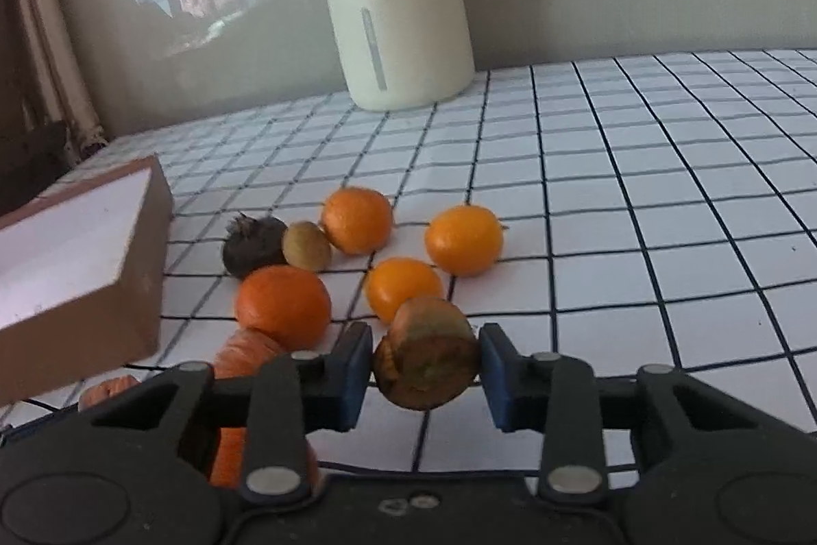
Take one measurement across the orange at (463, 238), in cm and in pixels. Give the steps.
Physical size ~ 3.3 cm
Edge pixels: (449, 209), (481, 272)
Size in the image = sqrt((481 - 449)**2 + (272 - 209)**2) = 71 px
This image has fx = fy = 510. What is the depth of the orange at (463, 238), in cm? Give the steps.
Distance = focal length * physical size / size in the image = 510 * 3.3 / 71 = 23.7 cm
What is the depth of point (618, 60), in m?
0.519
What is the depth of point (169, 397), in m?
0.079
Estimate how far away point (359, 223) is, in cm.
26.6
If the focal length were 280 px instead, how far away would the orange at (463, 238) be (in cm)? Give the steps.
Distance = focal length * physical size / size in the image = 280 * 3.3 / 71 = 13.0 cm
